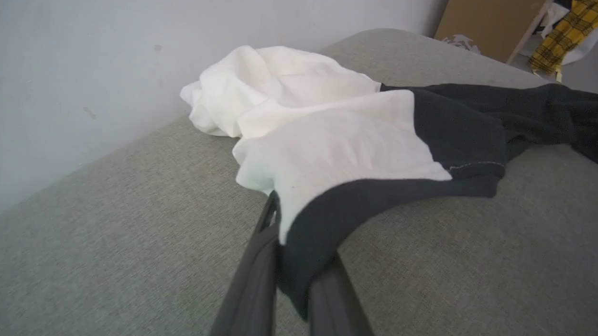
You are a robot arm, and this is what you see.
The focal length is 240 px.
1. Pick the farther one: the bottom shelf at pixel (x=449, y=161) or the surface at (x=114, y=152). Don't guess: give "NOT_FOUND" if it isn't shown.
NOT_FOUND
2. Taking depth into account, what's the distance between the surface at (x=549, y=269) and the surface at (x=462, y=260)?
Roughly 7 cm.
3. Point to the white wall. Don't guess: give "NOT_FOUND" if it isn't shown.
(x=91, y=66)
